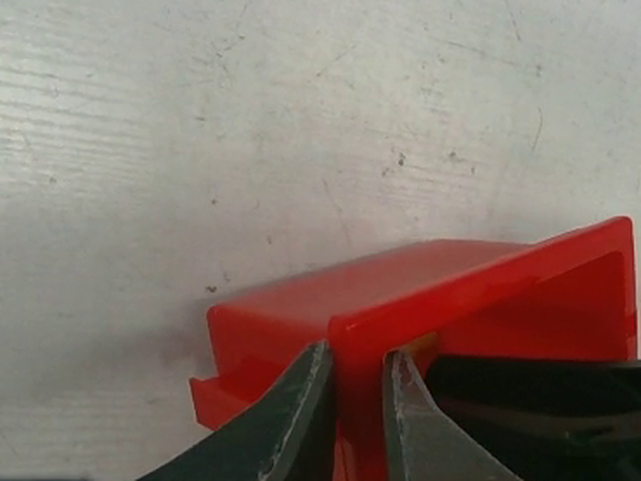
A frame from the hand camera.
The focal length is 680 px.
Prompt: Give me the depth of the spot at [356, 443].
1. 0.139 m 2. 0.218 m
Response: 1

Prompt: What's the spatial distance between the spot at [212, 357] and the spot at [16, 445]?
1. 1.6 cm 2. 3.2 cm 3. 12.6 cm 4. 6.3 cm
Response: 4

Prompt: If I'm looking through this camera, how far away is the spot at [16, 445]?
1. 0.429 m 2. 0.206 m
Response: 2

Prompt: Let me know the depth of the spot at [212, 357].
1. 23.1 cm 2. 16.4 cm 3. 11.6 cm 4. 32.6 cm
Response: 1

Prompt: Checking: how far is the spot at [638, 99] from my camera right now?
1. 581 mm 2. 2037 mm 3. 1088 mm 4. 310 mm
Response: 4

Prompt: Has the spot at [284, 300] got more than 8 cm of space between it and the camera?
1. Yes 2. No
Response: 1

